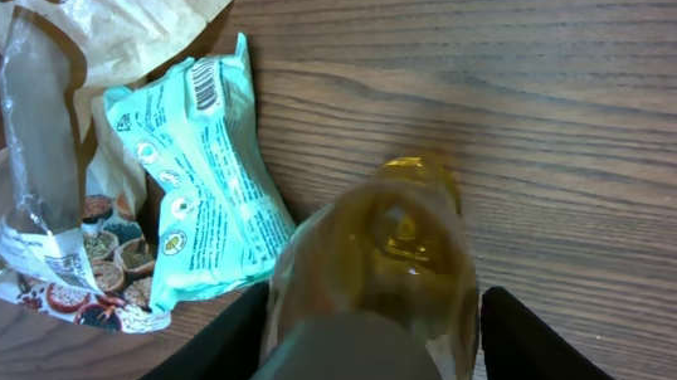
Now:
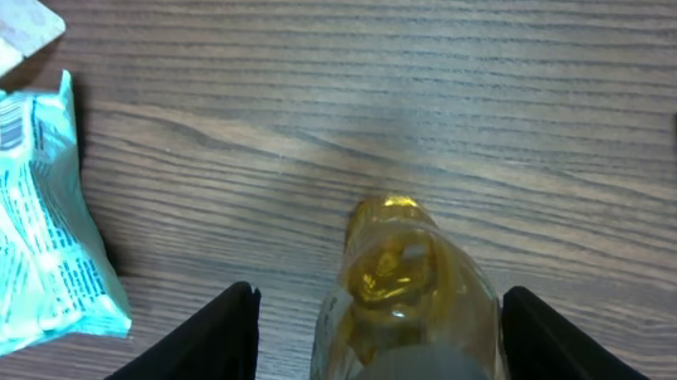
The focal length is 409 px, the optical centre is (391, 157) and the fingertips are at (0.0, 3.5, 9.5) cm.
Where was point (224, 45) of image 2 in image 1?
out of view
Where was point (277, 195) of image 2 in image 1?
[441, 144]
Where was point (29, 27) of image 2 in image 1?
out of view
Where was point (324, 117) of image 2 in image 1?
[495, 59]
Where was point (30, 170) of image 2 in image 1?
[225, 126]
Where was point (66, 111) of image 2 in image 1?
[244, 71]
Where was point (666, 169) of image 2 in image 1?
out of view
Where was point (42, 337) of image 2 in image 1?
[245, 282]
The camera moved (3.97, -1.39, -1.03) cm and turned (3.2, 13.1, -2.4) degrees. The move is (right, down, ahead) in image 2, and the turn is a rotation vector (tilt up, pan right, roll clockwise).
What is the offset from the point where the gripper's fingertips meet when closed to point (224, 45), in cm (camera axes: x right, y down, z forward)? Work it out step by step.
In image 1: out of view, so can't triangulate
Estimated depth ≈ 20.9 cm
Right of the camera = (x − centre x) × depth ÷ focal length = (224 − 391) × 20.9 ÷ 409 = -8.5 cm
Down from the camera = (y − centre y) × depth ÷ focal length = (45 − 157) × 20.9 ÷ 409 = -5.7 cm
From the fingertips = (right, down, depth) − fingertips = (-8.5, -5.7, 20.9) − (0.0, 3.5, 9.5) = (-8.5, -9.2, 11.4) cm
Would the fingertips close on that exact spot? no
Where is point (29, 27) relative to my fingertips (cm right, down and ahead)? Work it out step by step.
In image 1: out of view, so can't triangulate
Estimated depth ≈ 19.4 cm
Right of the camera ≈ -17.4 cm
Down from the camera ≈ -6.2 cm
From the fingertips = (right, down, depth) − fingertips = (-17.4, -6.2, 19.4) − (0.0, 3.5, 9.5) = (-17.4, -9.7, 9.9) cm
Would the fingertips close on that exact spot? no
